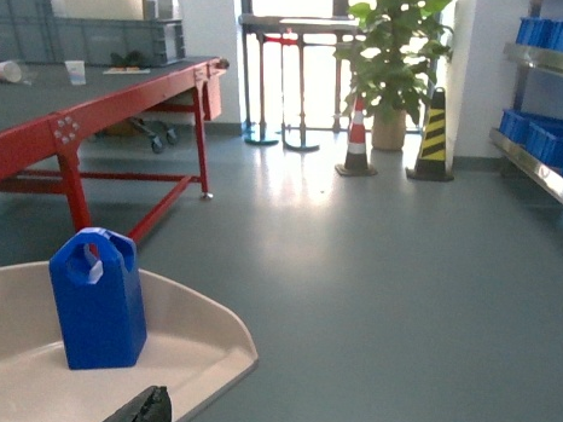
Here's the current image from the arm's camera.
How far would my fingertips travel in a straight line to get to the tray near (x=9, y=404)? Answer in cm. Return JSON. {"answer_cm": 29.3}
